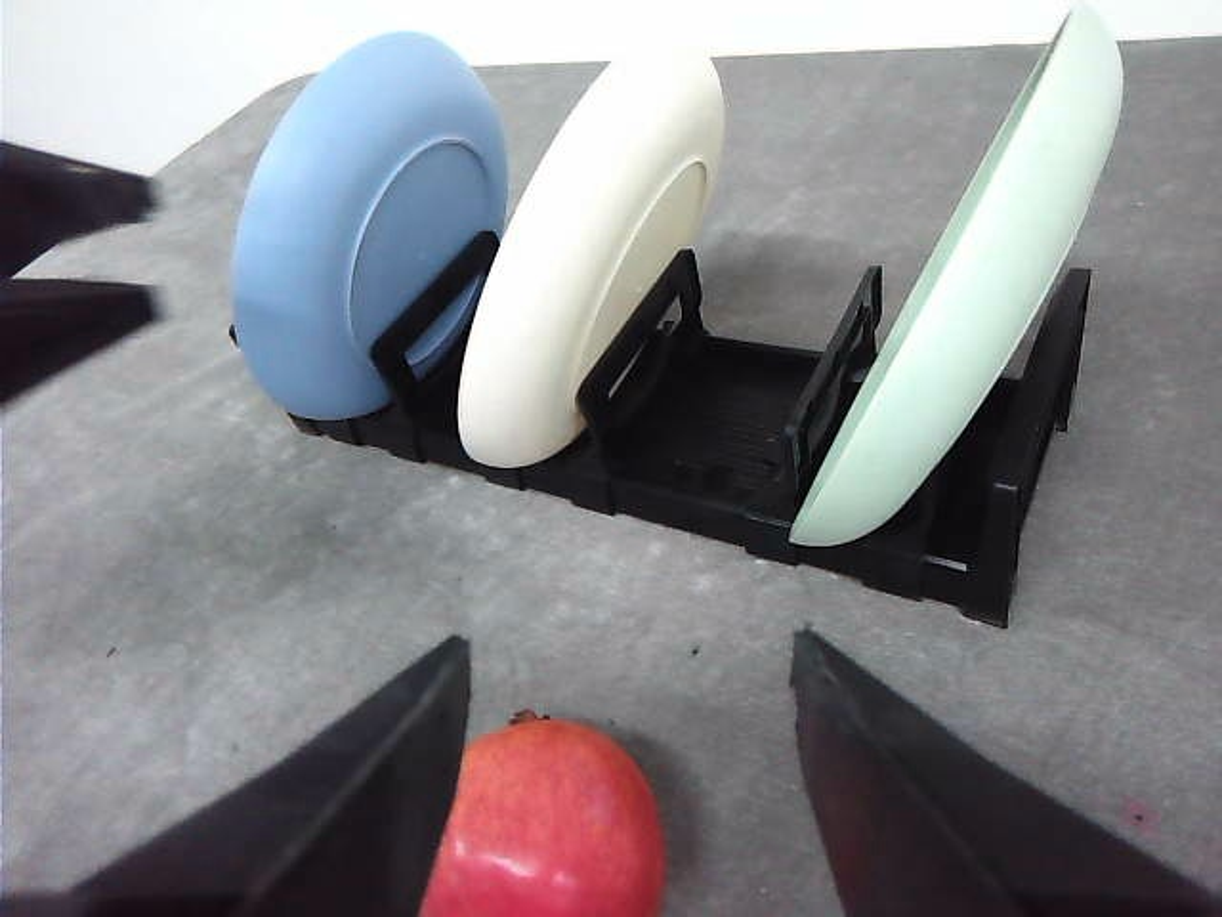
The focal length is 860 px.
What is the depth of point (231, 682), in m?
0.399
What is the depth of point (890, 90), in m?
0.627
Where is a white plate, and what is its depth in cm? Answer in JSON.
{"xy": [617, 195], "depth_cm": 29.9}
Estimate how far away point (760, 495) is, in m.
0.384
